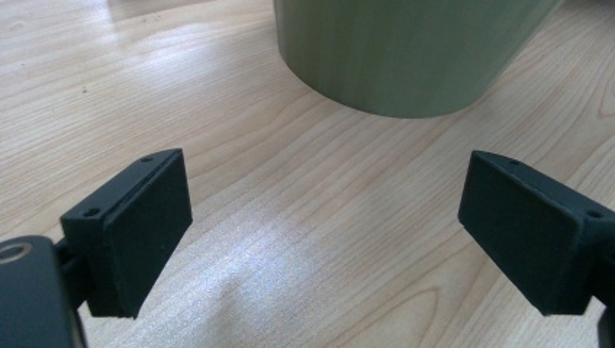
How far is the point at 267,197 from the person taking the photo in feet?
0.52

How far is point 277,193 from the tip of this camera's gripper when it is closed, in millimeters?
58

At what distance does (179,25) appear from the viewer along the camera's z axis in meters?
0.23

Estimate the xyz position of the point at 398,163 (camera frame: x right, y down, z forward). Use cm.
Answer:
(5.1, -0.6, 17.5)

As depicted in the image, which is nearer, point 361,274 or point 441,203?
point 361,274

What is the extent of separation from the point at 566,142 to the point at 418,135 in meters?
0.09

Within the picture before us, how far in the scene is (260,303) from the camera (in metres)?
0.13

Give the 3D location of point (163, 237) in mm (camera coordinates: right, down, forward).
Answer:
(-38, 17, 83)

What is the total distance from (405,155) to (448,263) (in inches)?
2.45

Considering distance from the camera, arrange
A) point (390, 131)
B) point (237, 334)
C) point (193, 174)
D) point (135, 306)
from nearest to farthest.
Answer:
point (135, 306) → point (237, 334) → point (193, 174) → point (390, 131)

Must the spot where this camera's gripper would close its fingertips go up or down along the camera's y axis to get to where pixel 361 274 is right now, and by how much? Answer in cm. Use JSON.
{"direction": "down", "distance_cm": 5.0}

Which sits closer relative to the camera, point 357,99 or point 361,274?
point 361,274

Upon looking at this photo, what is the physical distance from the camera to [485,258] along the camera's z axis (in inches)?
5.81

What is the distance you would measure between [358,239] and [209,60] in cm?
15.6

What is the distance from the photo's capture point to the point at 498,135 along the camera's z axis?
7.59 inches

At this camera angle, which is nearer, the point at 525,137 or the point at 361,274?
the point at 361,274

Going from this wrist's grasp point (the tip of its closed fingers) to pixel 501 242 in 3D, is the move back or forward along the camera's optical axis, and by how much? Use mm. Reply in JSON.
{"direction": "back", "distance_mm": 24}

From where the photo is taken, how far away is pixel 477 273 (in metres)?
0.14

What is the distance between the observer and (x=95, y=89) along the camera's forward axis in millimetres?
191

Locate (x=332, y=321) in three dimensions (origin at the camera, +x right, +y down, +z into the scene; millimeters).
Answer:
(10, 60, 129)

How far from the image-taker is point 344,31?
0.16 metres

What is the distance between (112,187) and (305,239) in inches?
3.57

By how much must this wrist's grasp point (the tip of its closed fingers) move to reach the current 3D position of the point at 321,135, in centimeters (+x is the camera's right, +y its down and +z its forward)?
(0.3, -1.8, 7.5)

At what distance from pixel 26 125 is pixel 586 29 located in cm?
41.8

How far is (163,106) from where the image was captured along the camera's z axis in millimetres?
187

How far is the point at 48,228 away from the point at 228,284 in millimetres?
87

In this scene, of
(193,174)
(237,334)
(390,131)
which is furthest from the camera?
(390,131)
